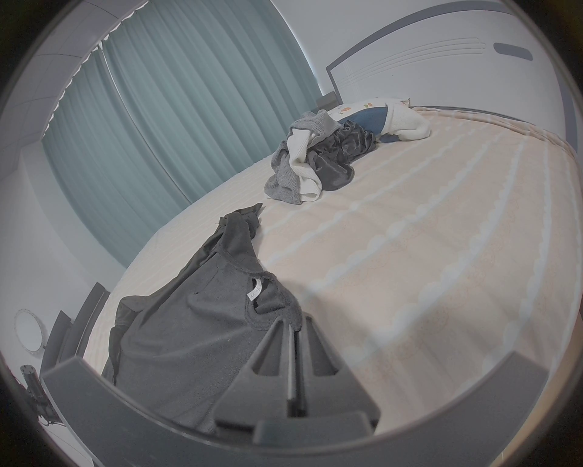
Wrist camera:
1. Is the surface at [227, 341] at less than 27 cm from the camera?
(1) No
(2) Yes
(2) Yes
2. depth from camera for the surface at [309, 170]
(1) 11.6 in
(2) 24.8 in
(1) 11.6 in
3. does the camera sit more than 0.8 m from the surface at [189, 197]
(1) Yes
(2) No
(1) Yes
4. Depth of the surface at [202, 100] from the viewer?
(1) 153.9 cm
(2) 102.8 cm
(2) 102.8 cm
